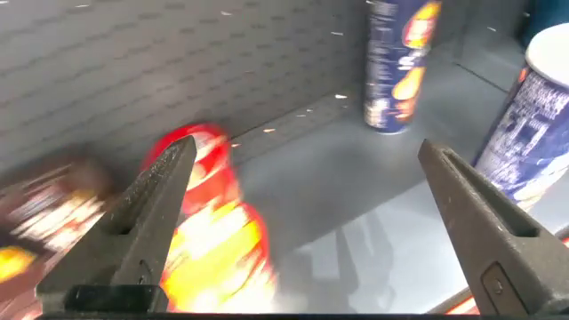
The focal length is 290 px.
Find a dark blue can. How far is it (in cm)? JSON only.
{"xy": [402, 19], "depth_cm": 30.7}
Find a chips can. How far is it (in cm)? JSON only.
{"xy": [522, 159], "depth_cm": 24.6}
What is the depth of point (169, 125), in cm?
35.9
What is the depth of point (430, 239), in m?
0.336
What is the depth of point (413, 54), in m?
0.338
